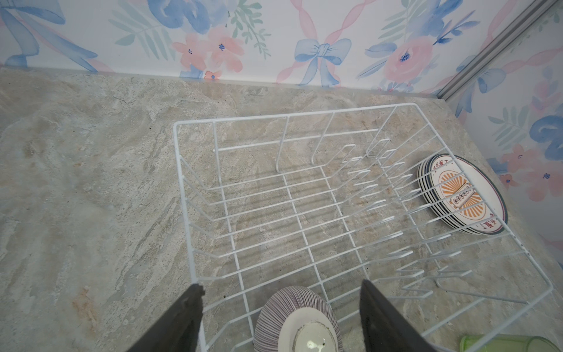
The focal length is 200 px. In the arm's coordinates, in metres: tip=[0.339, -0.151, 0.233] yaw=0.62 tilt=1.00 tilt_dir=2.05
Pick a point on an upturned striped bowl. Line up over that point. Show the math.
Upturned striped bowl: pixel (274, 317)
Going straight down, the gripper lands at: (243, 300)
Offset right in the picture ≈ 0.034 m
Offset up in the picture ≈ -0.017 m
Picture right, in the arm's axes = (cos(yaw), sin(yaw)) = (cos(0.62), sin(0.62)) = (0.814, 0.581)
Picture up, in the arm's axes = (-sin(yaw), cos(yaw)) = (-0.581, 0.814)
Move = offset right · picture right + offset up · picture up = 0.034 · (0.814, 0.581) + (-0.017) · (-0.581, 0.814) = (0.038, 0.006) m
Target = tip + move = (0.339, -0.151) + (0.038, 0.006) = (0.377, -0.145) m
Length of the move = √(0.038² + 0.006²) = 0.038 m
Already lined up (within 0.02 m)? 0.038 ≥ 0.02, so no
